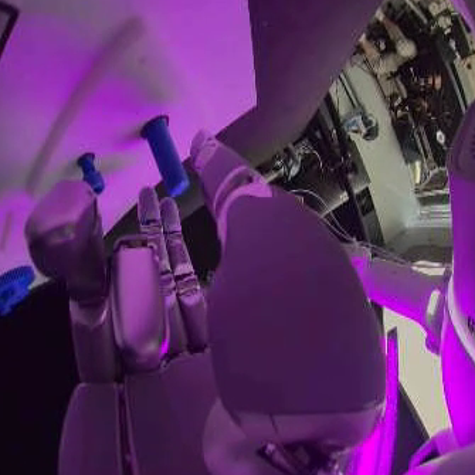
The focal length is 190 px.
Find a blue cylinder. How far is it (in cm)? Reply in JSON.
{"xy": [155, 132], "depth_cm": 11.5}
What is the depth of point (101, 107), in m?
0.079
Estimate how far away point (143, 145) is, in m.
0.135
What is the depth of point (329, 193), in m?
1.305
